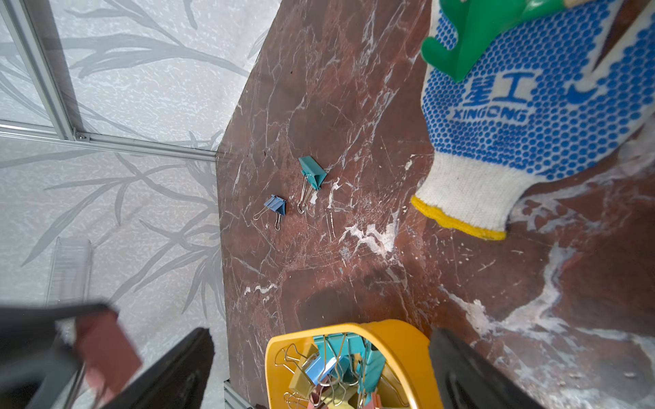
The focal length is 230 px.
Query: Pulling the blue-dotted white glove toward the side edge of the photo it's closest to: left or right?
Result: Right.
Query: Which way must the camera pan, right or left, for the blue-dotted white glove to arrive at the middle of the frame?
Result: Right.
